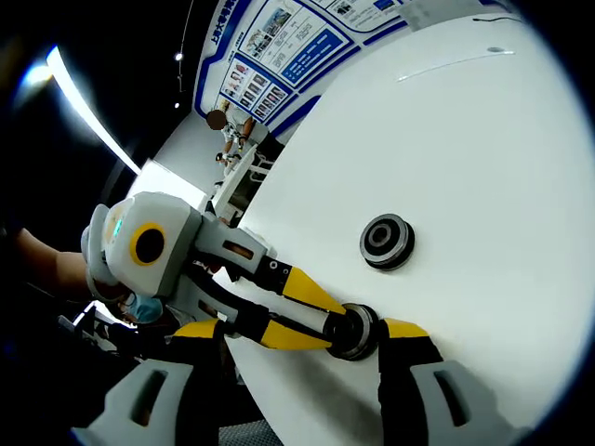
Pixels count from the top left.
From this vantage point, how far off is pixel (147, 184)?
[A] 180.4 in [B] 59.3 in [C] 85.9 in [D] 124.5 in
D
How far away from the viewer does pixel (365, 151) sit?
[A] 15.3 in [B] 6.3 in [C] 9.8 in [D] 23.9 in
C
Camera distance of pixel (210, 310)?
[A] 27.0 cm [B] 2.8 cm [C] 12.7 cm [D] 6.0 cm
C
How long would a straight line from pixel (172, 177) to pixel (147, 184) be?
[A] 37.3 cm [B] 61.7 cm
B
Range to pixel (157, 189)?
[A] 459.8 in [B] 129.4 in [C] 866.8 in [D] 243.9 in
B
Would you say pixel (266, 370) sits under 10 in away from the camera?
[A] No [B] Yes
B
